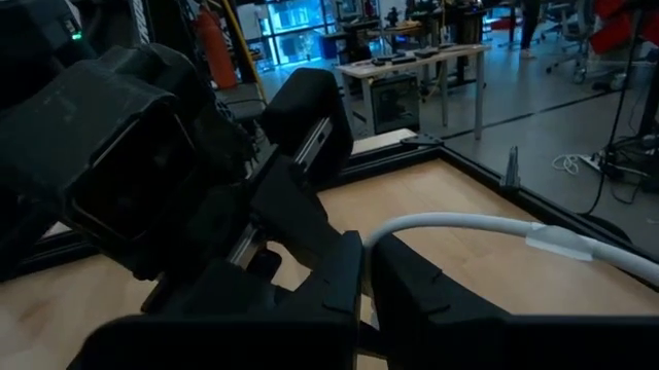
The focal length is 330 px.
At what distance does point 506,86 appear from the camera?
12.226ft

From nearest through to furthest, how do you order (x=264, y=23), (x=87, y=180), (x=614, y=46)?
(x=87, y=180) < (x=614, y=46) < (x=264, y=23)

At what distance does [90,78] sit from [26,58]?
0.045 m

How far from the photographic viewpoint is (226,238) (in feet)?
0.470

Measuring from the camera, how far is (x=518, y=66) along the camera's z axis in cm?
442.3

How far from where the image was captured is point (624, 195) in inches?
69.58

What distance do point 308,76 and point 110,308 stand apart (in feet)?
1.271

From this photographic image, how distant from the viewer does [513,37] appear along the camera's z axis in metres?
4.522

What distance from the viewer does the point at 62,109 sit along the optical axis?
109mm

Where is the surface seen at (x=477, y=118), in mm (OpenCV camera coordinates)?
(1221, -569, 2821)

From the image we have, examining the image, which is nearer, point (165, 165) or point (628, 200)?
point (165, 165)

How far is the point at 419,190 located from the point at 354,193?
4.07 inches

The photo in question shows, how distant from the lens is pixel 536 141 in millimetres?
2489

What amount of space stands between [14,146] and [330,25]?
16.183 ft

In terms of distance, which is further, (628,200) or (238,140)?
(628,200)

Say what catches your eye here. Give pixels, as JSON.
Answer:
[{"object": "white cable", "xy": [443, 220]}]

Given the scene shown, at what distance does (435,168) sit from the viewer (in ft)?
1.892

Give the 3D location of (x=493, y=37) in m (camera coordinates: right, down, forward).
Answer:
(2.356, -2.181, 4.863)
